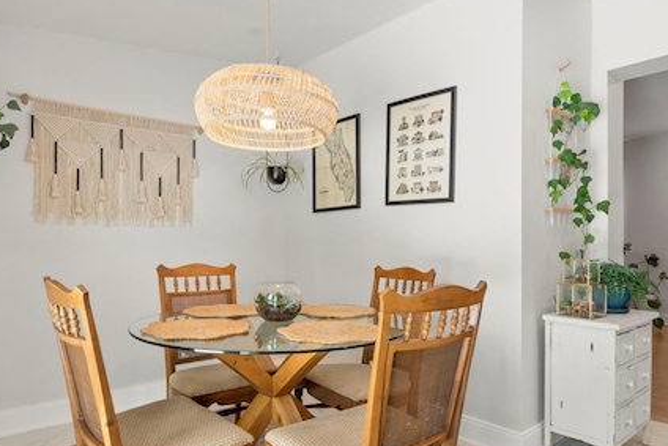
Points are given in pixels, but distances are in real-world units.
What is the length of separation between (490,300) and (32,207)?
2.78 metres

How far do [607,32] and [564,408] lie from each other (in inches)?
84.8

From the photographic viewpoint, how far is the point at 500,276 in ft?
8.34

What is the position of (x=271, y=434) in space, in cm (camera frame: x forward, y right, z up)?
(155, -20, -69)

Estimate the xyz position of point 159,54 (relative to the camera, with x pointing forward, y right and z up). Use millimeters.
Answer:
(3539, -1254, 1207)

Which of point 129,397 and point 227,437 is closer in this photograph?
point 227,437

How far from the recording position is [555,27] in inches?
106

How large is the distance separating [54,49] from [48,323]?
173 centimetres

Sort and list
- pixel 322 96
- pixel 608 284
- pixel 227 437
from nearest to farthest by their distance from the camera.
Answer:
pixel 227 437
pixel 322 96
pixel 608 284

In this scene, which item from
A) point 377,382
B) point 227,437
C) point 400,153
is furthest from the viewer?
point 400,153

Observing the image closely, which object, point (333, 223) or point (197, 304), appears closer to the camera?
point (197, 304)

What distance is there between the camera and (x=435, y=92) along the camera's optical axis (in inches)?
114

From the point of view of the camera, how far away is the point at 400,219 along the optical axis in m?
3.11

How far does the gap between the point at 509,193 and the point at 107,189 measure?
253 cm

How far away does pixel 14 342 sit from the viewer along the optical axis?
2911 mm

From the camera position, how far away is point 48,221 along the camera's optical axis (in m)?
3.05

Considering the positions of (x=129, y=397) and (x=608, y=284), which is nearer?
(x=608, y=284)

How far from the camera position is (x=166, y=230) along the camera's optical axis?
3.49 meters

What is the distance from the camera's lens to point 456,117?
278 centimetres

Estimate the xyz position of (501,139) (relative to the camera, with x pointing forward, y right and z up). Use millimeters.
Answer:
(2547, 867, 428)

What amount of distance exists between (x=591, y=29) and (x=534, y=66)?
0.74m

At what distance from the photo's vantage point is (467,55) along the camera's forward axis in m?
2.74

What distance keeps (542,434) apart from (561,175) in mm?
1394
